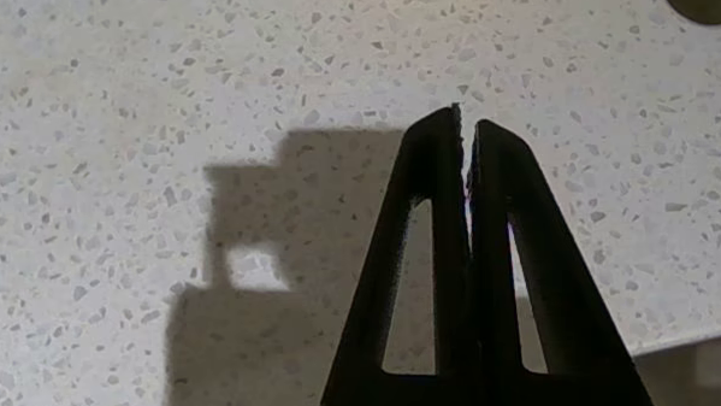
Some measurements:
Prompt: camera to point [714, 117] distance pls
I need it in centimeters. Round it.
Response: 26cm

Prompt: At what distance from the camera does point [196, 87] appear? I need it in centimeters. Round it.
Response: 26cm

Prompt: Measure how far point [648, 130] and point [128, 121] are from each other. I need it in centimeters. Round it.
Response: 17cm

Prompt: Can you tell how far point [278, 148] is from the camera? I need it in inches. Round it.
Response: 10in

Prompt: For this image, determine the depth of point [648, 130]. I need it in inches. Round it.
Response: 10in

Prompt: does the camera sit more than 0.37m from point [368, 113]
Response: no

